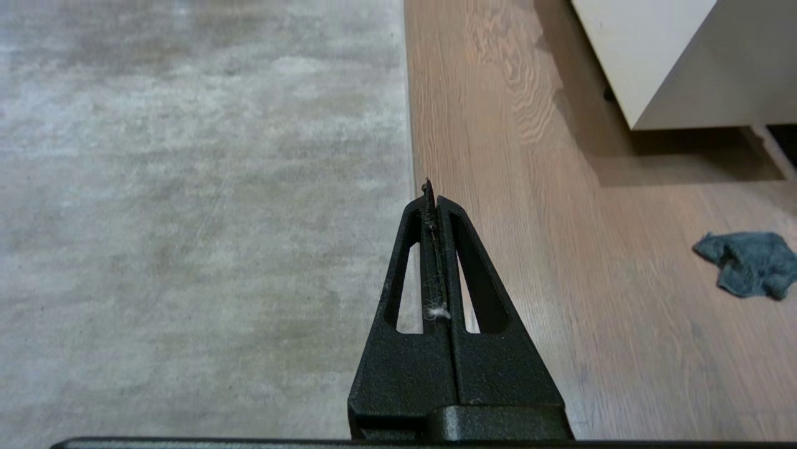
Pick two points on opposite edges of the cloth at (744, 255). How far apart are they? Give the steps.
Physical span ≈ 13.0 cm
Edge pixels: (744, 231), (744, 297)
Span in pixels = 297 − 231 = 66 px
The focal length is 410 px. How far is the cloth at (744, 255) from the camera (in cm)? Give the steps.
Depth = focal length × physical span ÷ span in pixels = 410 × 13.0 ÷ 66 = 80.8 cm
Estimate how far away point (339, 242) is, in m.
0.84
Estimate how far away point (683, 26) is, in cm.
68.3
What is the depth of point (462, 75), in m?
1.11
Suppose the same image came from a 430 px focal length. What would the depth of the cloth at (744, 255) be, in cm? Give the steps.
Depth = focal length × physical span ÷ span in pixels = 430 × 13.0 ÷ 66 = 84.7 cm
